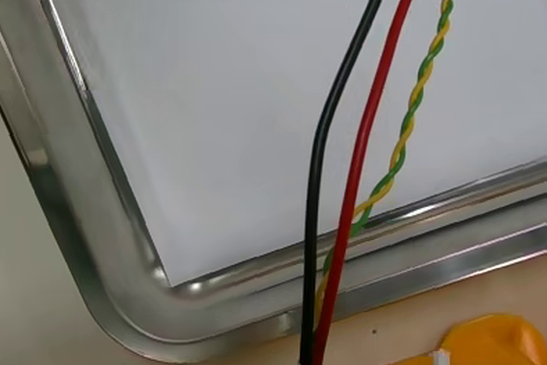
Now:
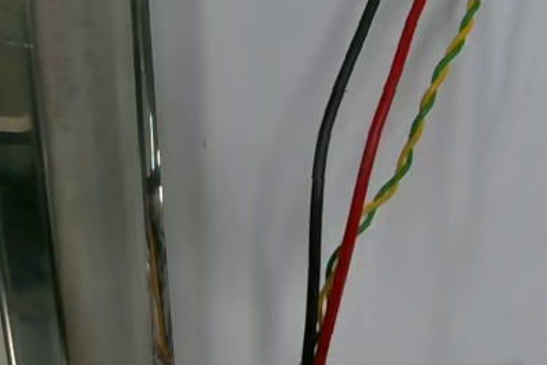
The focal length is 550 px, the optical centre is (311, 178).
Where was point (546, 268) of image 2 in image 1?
[289, 11]
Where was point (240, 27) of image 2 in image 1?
out of view
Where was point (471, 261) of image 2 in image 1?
[246, 22]
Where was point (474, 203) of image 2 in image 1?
out of view
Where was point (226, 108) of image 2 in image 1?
out of view
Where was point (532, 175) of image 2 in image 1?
out of view
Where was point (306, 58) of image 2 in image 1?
out of view
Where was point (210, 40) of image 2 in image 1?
out of view
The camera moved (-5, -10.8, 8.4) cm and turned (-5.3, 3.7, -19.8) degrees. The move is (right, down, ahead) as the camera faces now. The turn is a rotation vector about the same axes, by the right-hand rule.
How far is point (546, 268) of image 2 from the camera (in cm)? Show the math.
In image 1: (289, 11)
Lens distortion: small
With the camera's turn undone = (289, 11) rotated by (5.3, -3.7, 19.8) degrees = (322, -49)
Disparity in y = -49 − 268 = -317 px
Pixels from centre = -49 − 178 = -227 px
Depth = (focal length × move down − pixels from centre × move ahead) / disparity = (550 × (-10.8) − (-227) × 8.4) / (-317) = (-5940 − (-1906.8)) / (-317) = -4033.2 / (-317) = 12.7 cm
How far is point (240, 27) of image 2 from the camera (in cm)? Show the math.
In image 1: out of view, so can't triangulate
Depth by eye ≈ 11.0 cm
